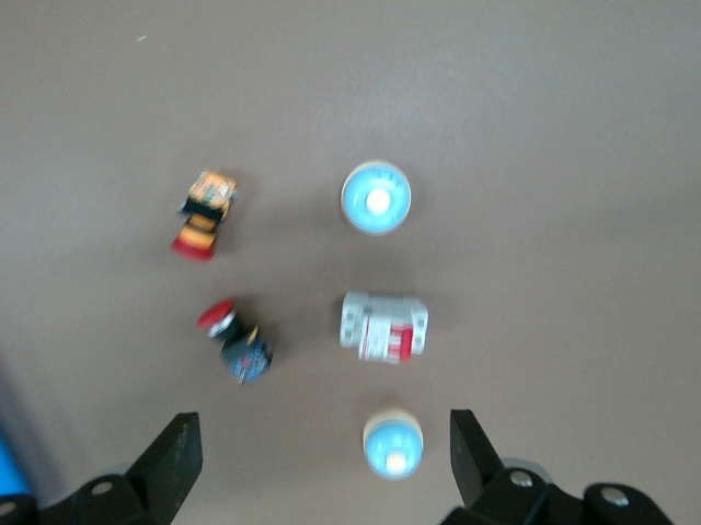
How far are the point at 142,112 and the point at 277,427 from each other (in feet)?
1.116

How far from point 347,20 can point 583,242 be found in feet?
0.983

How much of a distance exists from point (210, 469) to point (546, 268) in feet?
1.368

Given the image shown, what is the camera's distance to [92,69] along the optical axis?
370 mm

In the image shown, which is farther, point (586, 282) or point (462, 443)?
point (586, 282)

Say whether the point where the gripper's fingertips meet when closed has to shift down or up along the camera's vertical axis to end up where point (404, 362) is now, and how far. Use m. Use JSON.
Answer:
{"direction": "down", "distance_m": 0.042}

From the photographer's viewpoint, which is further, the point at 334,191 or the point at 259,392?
the point at 259,392

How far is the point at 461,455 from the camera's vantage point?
133mm

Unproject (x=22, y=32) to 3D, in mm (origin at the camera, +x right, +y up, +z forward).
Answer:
(-285, 200, 363)

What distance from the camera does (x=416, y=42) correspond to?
367mm

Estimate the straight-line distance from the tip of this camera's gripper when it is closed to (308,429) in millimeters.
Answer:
318

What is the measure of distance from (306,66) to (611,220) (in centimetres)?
32.0

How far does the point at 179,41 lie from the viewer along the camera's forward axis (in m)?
0.366

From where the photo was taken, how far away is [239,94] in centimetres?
37.7

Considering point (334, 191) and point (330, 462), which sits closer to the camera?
point (334, 191)

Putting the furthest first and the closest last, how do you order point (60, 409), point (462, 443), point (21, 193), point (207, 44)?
point (60, 409)
point (21, 193)
point (207, 44)
point (462, 443)

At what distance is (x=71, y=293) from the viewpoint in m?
0.418

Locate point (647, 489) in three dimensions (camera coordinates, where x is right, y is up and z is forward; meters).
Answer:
(0.333, -0.255, 0.475)

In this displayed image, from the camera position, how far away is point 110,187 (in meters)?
0.395

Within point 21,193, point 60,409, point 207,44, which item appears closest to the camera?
point 207,44

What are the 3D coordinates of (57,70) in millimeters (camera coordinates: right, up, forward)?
(-261, 171, 370)

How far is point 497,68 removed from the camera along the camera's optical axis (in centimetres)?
37.2

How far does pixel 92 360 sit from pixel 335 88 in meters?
0.366

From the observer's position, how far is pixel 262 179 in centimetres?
39.5

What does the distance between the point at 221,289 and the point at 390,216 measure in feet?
0.598

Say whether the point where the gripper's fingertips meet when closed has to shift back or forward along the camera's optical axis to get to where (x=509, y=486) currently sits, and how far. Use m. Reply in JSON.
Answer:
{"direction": "back", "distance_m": 0.063}

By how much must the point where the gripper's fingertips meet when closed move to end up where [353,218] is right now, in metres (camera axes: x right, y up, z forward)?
(0.011, 0.101, 0.213)
